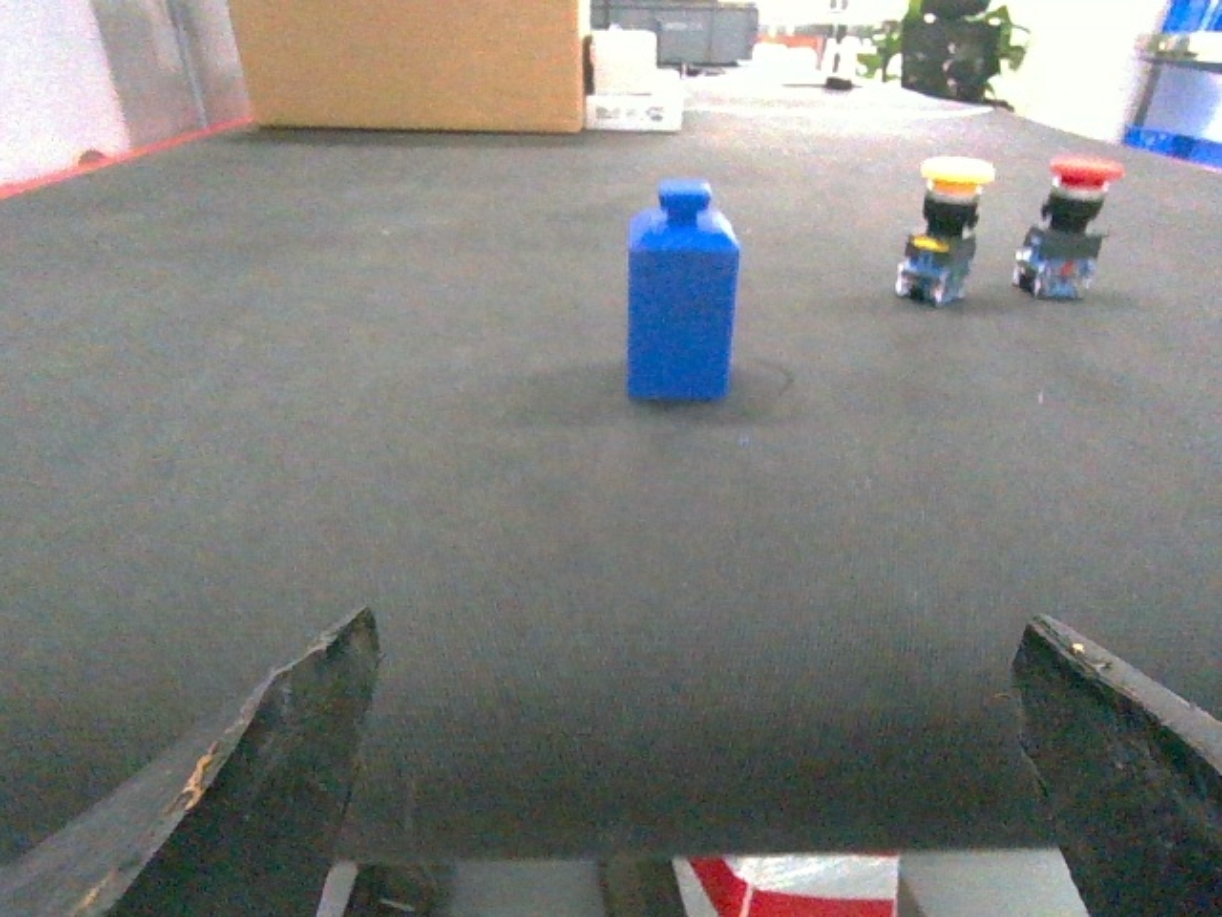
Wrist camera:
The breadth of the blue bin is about five centimetres.
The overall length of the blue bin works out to ten centimetres.
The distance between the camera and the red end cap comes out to forty-five centimetres.
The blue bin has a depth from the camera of thirty-two centimetres.
